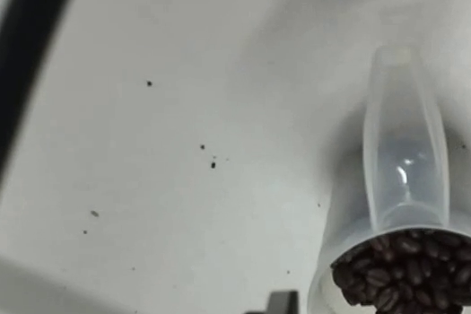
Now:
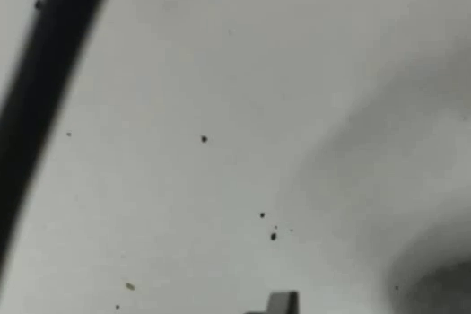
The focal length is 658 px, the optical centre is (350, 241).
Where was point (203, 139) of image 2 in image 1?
[148, 84]
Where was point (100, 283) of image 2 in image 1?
[69, 211]
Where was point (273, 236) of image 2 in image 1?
[213, 165]
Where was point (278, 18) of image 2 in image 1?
out of view
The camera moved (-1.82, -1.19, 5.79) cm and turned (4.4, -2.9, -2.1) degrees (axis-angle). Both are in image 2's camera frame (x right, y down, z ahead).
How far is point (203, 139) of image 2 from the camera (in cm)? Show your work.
Same point in image 1: (148, 84)
Lens distortion: small
Without the rotation = (148, 84) rotated by (-4.4, 2.9, 2.1) degrees = (191, 132)
Disparity in x = 191 − 203 = -12 px
Pixels from centre = 191 − 350 = -159 px
Depth = (focal length × move right − pixels from centre × move ahead) / disparity = (658 × (-1.82) − (-159) × 5.79) / (-12) = (-1197.56 − (-920.61)) / (-12) = -276.95 / (-12) = 23.1 cm
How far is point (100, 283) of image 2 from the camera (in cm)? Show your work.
Same point in image 1: (69, 211)
Lens distortion: small
Without the rotation = (69, 211) rotated by (-4.4, 2.9, 2.1) degrees = (108, 252)
Disparity in y = 252 − 283 = -31 px
Pixels from centre = 252 − 241 = 11 px
Depth = (focal length × move down − pixels from centre × move ahead) / disparity = (658 × (-1.19) − 11 × 5.79) / (-31) = (-783.02 − 63.69) / (-31) = -846.71 / (-31) = 27.3 cm
